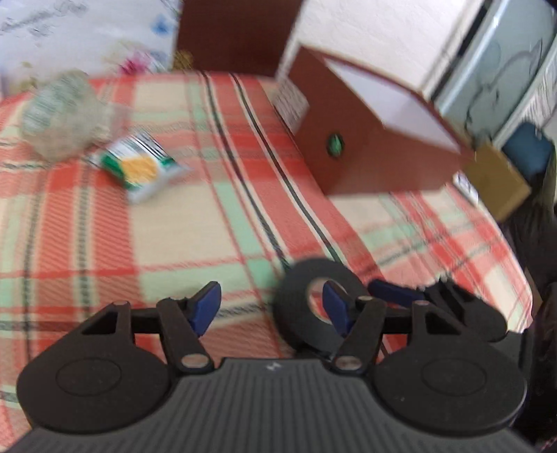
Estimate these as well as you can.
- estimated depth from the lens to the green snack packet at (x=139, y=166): 19 cm
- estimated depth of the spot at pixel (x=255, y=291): 18 cm
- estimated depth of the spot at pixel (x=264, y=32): 37 cm
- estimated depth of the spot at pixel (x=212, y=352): 14 cm
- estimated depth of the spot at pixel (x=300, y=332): 15 cm
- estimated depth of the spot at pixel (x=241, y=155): 27 cm
